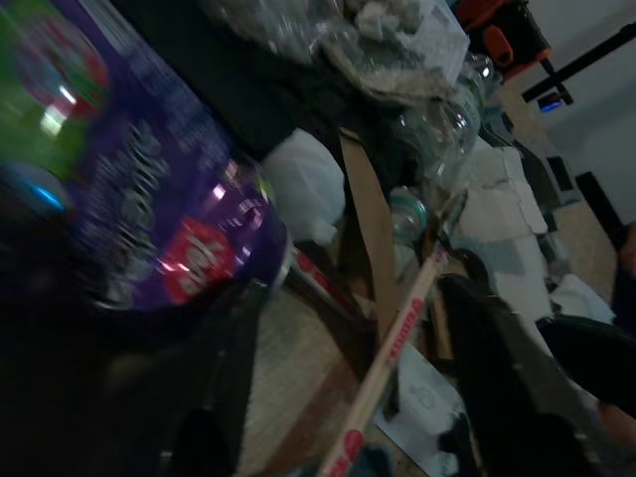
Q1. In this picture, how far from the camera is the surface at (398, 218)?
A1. 20.2 centimeters.

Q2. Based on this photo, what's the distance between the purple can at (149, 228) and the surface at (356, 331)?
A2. 10.7 centimeters.

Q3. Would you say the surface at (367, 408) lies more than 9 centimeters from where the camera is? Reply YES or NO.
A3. YES.

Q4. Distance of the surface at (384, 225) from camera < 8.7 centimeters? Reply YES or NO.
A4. NO.

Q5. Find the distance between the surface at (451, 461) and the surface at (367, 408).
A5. 6.5 centimeters.

